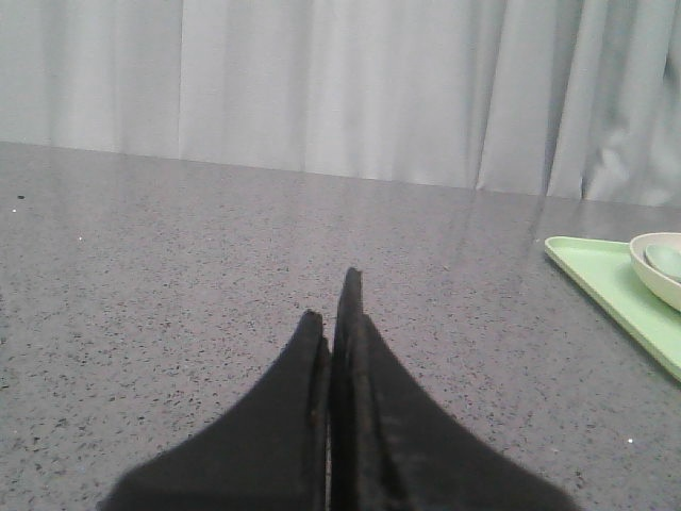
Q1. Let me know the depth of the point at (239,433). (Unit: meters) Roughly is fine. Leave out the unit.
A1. 0.07

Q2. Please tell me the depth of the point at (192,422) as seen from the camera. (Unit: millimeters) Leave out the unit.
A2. 245

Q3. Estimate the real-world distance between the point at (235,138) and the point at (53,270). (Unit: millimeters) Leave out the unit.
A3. 415

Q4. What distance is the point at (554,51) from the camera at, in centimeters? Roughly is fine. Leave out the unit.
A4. 72

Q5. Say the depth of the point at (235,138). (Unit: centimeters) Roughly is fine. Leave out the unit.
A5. 76

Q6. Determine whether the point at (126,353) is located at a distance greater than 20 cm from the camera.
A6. Yes.

